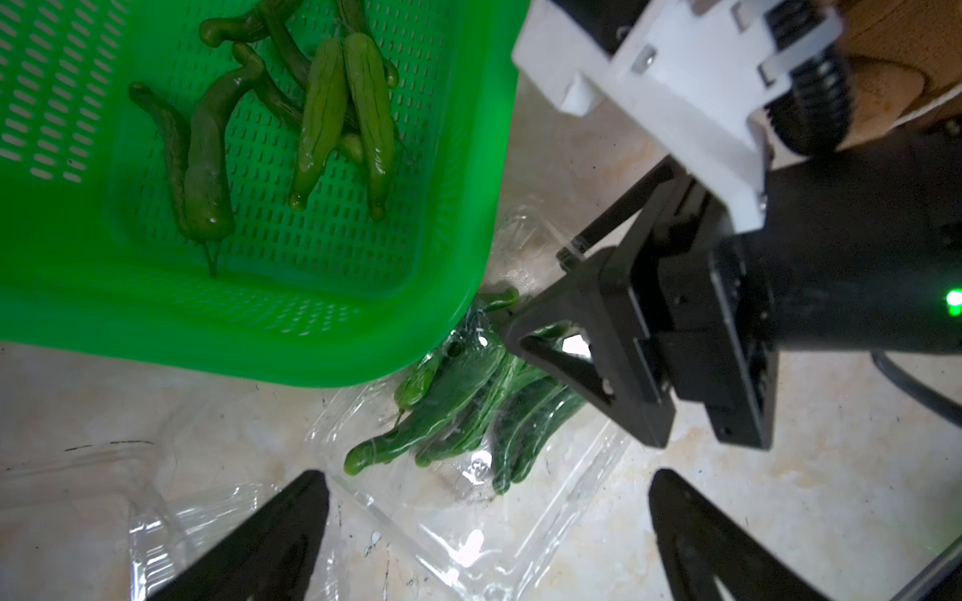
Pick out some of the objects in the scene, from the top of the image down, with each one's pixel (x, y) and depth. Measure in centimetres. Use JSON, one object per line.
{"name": "green chili pepper", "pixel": [249, 27], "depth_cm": 20.5}
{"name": "green chili pepper", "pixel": [295, 61], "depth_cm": 21.0}
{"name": "green chili pepper", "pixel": [366, 80], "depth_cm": 19.7}
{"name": "green chili pepper", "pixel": [326, 98], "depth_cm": 19.2}
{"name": "green chili pepper", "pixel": [174, 129], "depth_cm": 20.0}
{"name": "green chili pepper", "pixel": [209, 215], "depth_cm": 18.6}
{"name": "green chili pepper", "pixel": [513, 375], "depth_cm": 20.6}
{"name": "green chili pepper", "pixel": [417, 385], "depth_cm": 20.3}
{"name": "green chili pepper", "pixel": [452, 391], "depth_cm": 20.2}
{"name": "green chili pepper", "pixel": [508, 427], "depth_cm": 21.9}
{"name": "green chili pepper", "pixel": [539, 428], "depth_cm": 21.8}
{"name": "clear plastic container", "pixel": [447, 516], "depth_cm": 22.3}

